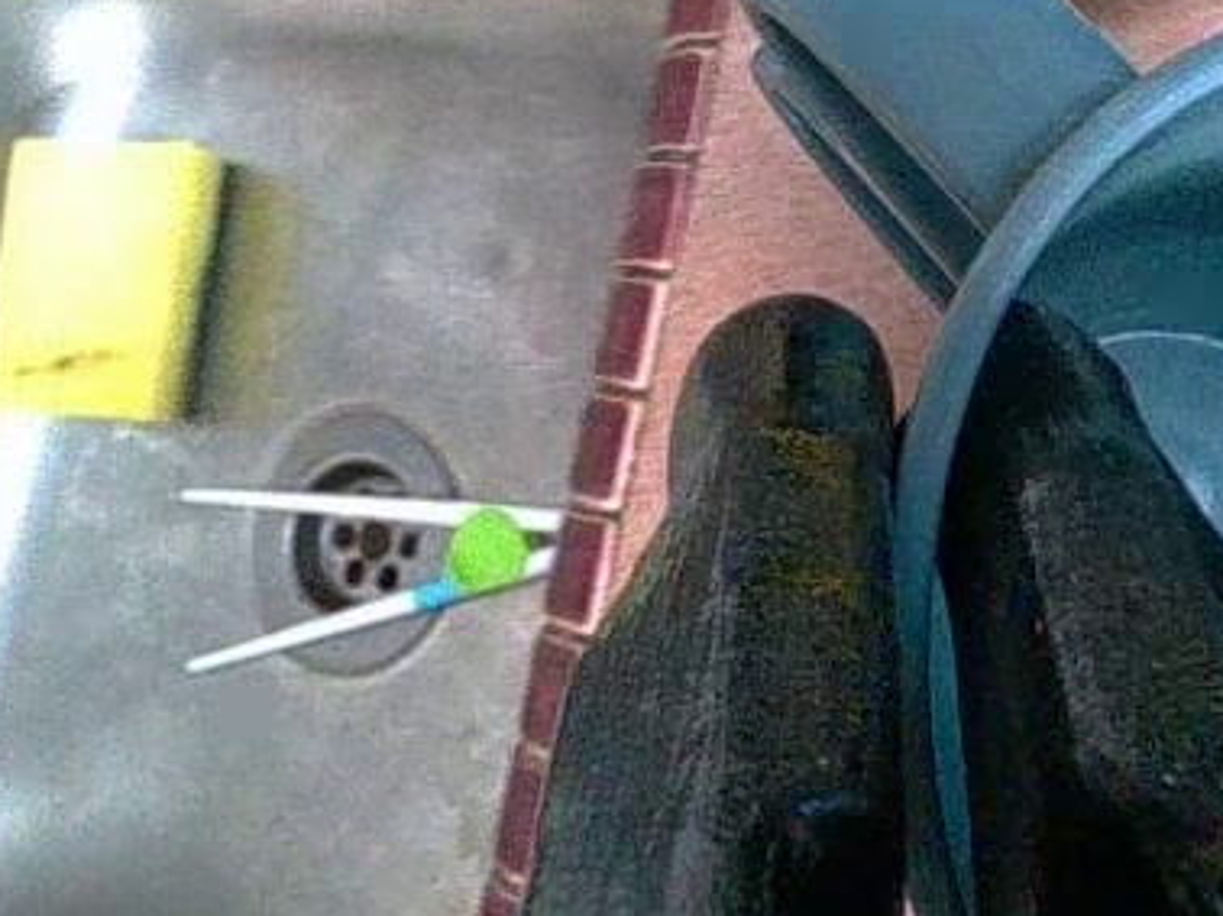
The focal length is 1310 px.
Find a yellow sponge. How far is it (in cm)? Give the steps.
Pixel: (111, 221)
Endpoints: (86, 415), (118, 145)
Size in pixels = sqrt((118 - 86)**2 + (415 - 145)**2) = 272 px
Physical size ~ 9.2 cm
Depth = focal length * physical size / size in pixels = 1310 * 9.2 / 272 = 44.3 cm
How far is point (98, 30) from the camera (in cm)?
45.3
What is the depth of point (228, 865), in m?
0.411
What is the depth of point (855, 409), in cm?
8.2
